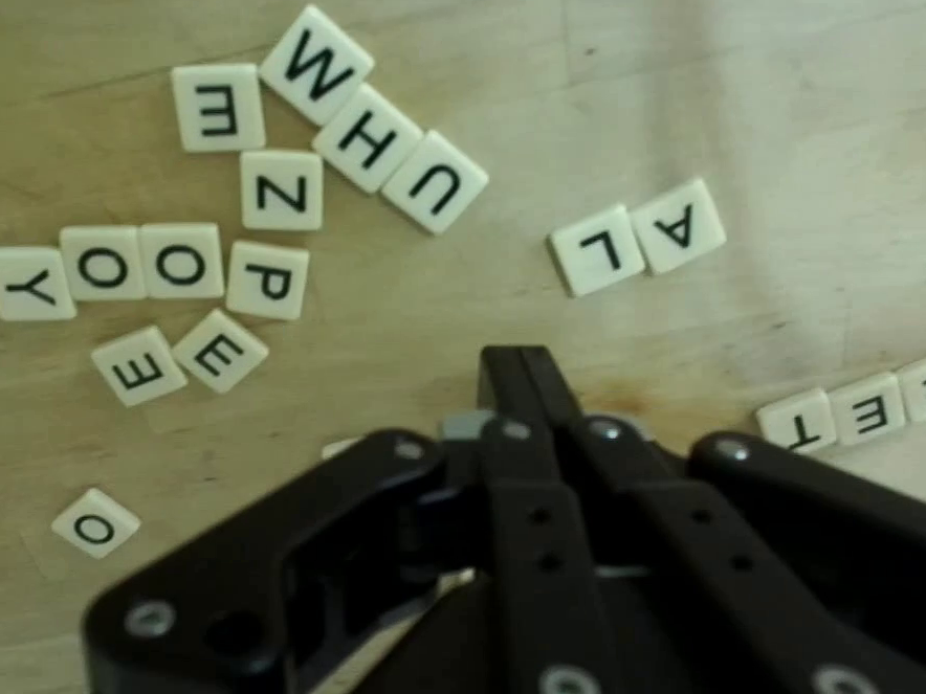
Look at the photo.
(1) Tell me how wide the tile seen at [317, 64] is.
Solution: 19 mm.
